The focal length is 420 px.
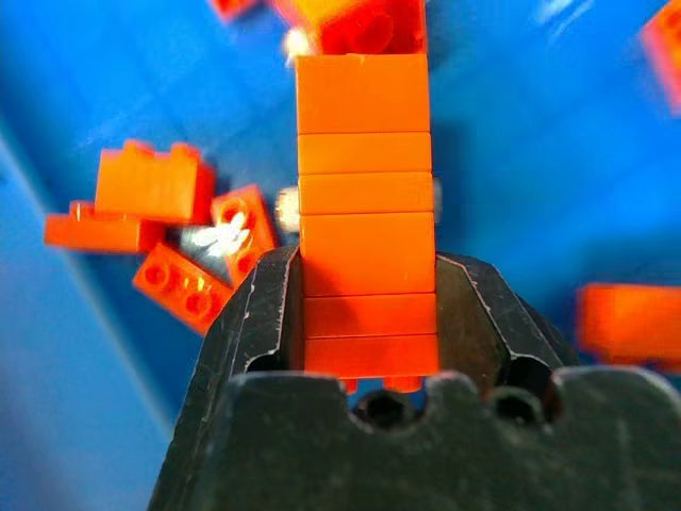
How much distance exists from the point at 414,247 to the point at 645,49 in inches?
4.11

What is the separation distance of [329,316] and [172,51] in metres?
0.107

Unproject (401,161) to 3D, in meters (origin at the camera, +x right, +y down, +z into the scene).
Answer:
(0.016, -0.023, 0.102)

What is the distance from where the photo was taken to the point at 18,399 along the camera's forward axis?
13.4cm

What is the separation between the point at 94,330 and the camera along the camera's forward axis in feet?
0.429

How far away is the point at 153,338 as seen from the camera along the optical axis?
0.127 m

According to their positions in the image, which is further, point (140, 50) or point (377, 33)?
point (140, 50)

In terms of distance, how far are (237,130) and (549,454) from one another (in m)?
0.121

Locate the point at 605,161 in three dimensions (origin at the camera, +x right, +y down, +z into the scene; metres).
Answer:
(0.084, -0.029, 0.129)

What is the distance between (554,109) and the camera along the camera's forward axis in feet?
0.429

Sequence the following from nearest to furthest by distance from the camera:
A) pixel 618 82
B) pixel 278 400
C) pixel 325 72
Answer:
pixel 278 400 < pixel 325 72 < pixel 618 82

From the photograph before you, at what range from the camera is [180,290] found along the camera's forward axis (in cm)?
12.1

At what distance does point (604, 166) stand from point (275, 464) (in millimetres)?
132

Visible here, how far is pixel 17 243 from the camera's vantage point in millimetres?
133

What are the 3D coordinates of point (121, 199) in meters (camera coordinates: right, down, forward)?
(-0.061, -0.016, 0.119)

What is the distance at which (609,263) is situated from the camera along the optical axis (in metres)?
0.126

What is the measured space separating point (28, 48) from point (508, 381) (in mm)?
179

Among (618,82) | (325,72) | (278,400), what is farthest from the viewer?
(618,82)

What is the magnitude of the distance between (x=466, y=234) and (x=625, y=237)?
5.1 cm

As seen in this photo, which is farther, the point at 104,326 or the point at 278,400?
the point at 104,326

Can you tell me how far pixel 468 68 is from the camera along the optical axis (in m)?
0.131

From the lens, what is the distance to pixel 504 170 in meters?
0.127

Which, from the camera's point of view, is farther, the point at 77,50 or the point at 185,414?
the point at 77,50
